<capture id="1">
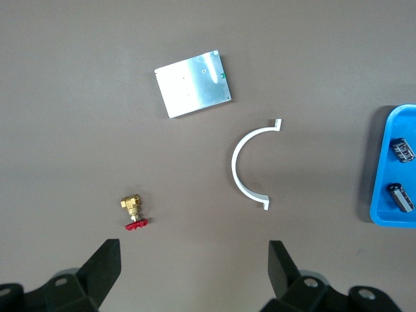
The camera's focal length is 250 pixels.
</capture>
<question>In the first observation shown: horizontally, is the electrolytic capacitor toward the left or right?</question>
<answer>right</answer>
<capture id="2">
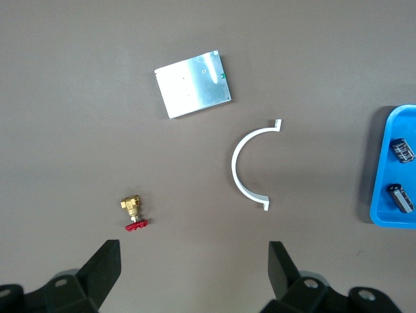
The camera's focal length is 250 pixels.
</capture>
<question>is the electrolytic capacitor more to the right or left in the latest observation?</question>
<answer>right</answer>
